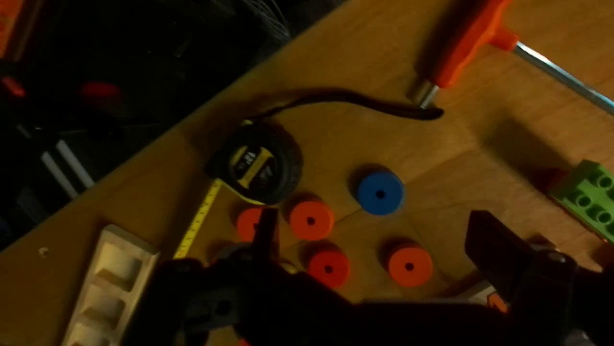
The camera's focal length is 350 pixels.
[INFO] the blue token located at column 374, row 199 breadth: 0.038 m
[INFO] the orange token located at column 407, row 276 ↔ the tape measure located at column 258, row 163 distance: 0.159 m
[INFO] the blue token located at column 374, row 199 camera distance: 0.289 m
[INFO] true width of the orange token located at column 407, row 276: 0.038 m
